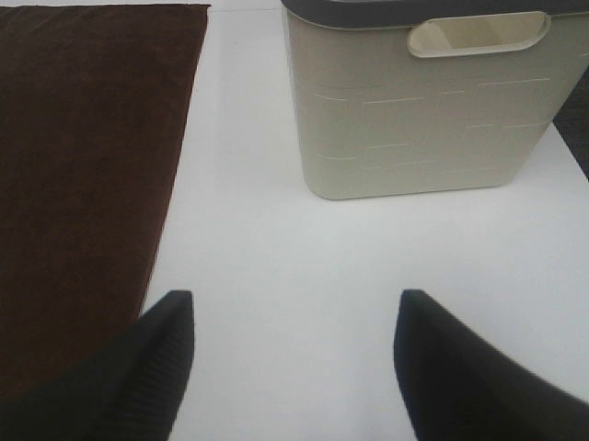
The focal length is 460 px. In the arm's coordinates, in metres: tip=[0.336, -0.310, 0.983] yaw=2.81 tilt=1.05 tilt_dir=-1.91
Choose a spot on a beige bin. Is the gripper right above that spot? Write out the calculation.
Beige bin: at (440, 101)
Spot straight below the gripper: below the image
Error right in the image: about 0.110 m
Error up in the image: about 0.217 m
Image right, in the arm's axes = (cos(yaw), sin(yaw)) = (cos(2.81), sin(2.81)) = (-0.946, 0.326)
Image up, in the arm's axes = (-sin(yaw), cos(yaw)) = (-0.326, -0.946)
Move = error right * image right + error up * image up = 0.110 * (-0.946, 0.326) + 0.217 * (-0.326, -0.946) = (-0.175, -0.169) m
Target = tip + move = (0.336, -0.310) + (-0.175, -0.169) = (0.161, -0.479) m
Length of the move = sqrt((-0.175)^2 + (-0.169)^2) = 0.243 m
Lined up (within 0.02 m)? 0.243 >= 0.02, so no
